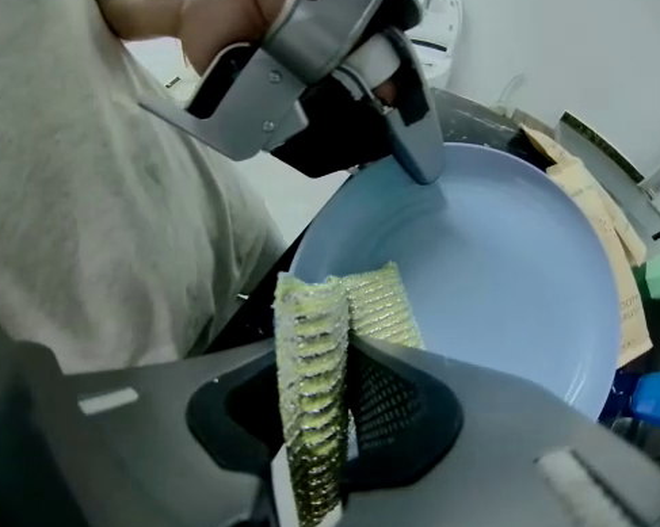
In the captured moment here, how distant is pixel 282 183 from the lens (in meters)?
1.111

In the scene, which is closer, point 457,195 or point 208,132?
point 208,132

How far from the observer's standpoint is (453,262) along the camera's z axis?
145mm

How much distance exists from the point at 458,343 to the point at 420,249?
0.247 feet

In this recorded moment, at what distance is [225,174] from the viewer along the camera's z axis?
0.745 ft

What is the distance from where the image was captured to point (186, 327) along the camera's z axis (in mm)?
176

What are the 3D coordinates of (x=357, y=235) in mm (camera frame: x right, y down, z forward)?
(20, -21, 148)

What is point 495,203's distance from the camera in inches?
5.34

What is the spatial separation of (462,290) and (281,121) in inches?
6.44

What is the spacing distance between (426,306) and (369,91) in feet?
0.461

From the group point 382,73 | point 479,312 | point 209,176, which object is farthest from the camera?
point 209,176

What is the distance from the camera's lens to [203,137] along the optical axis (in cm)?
7.9

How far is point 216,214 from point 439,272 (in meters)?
0.233

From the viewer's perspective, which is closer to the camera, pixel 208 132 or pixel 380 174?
pixel 208 132

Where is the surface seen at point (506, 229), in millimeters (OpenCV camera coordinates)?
(144, -23, 135)

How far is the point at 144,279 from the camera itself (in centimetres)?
13.1

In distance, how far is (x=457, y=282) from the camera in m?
0.142
